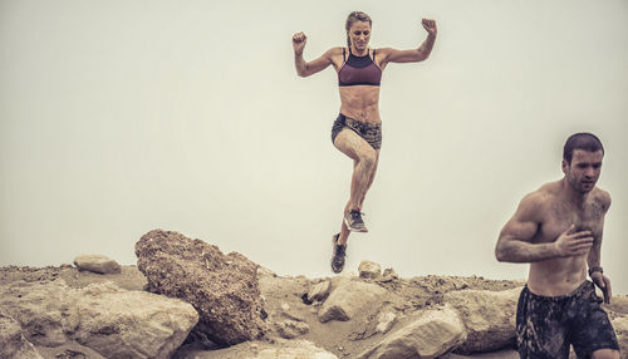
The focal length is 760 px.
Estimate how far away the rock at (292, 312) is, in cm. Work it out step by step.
Opposite edges: (279, 307), (306, 320)
Real span: about 39.2 cm
Apparent span = sqrt((306 - 279)^2 + (320 - 307)^2) = 30 px
Distance = focal length * real span / apparent span = 760 * 39.2 / 30 = 993.1 cm
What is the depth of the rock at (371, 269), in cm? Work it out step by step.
Opposite edges: (357, 269), (382, 269)
Real span: about 34.8 cm
Apparent span = 382 - 357 = 25 px
Distance = focal length * real span / apparent span = 760 * 34.8 / 25 = 1057.9 cm
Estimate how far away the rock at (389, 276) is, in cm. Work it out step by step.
Opposite edges: (380, 278), (399, 278)
Real span: about 26.5 cm
Apparent span = 399 - 380 = 19 px
Distance = focal length * real span / apparent span = 760 * 26.5 / 19 = 1060.0 cm
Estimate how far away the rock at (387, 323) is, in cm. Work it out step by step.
Opposite edges: (377, 320), (396, 320)
Real span: about 24.2 cm
Apparent span = 396 - 377 = 19 px
Distance = focal length * real span / apparent span = 760 * 24.2 / 19 = 968.0 cm
